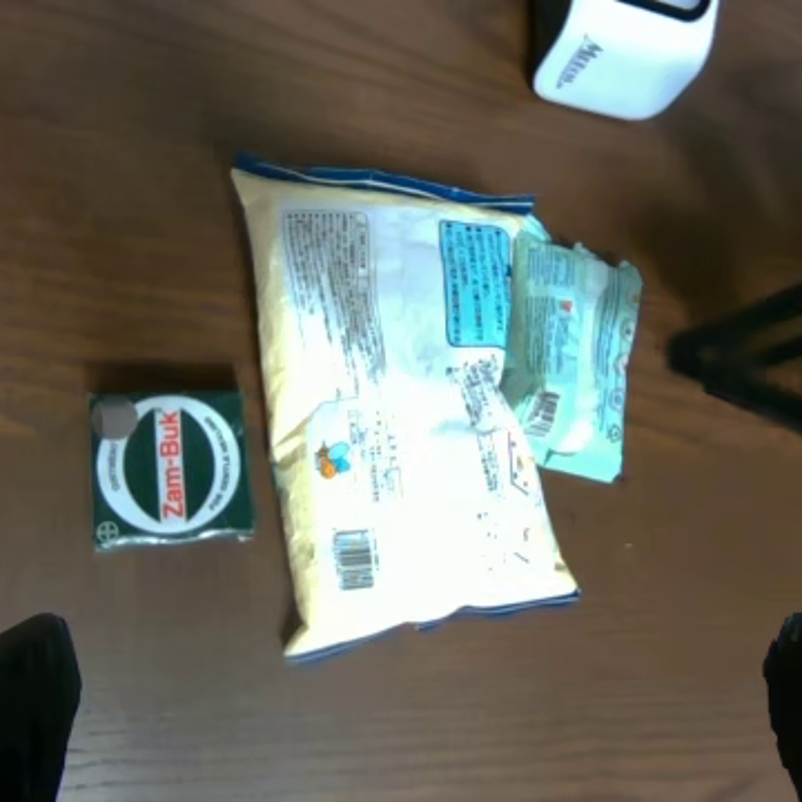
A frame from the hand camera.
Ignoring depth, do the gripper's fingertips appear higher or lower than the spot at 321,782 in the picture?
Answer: In the picture, the gripper's fingertips appear higher than the spot at 321,782.
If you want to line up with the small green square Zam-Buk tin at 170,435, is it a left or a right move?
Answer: Should be left.
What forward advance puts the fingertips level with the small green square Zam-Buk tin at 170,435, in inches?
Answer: 7.4 inches or so.
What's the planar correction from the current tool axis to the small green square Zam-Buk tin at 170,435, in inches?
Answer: Go 3.9 inches to the left and 2.7 inches down.
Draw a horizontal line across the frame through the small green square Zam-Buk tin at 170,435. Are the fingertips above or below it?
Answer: In the frame, the fingertips are below the small green square Zam-Buk tin at 170,435.
